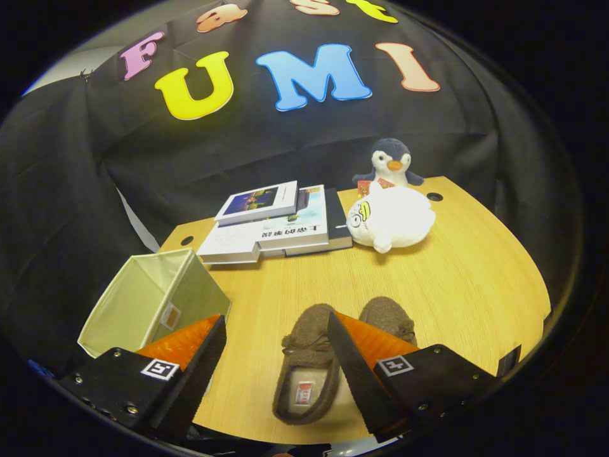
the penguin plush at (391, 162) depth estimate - 445 millimetres
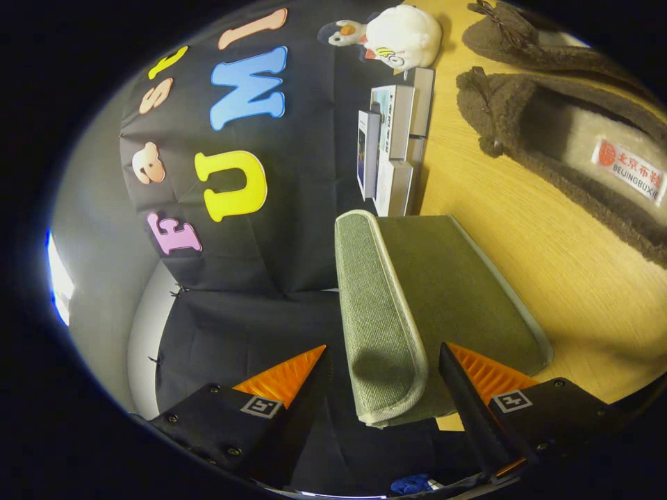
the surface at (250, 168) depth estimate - 793 millimetres
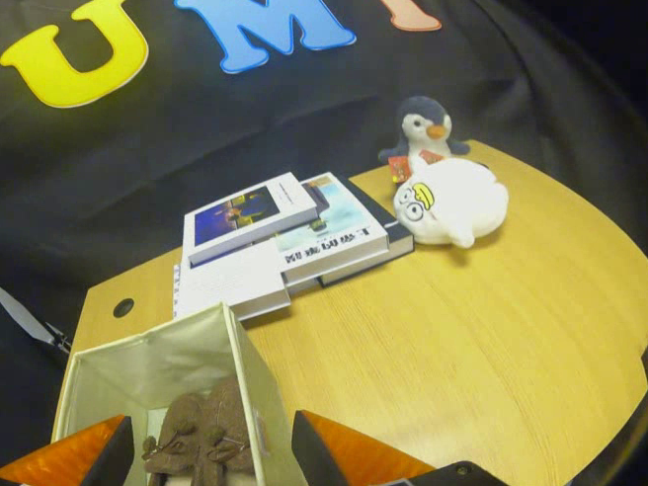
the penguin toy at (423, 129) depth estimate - 534 millimetres
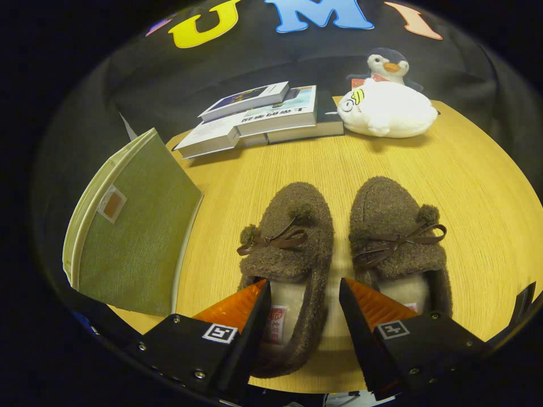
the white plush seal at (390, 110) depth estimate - 230 millimetres
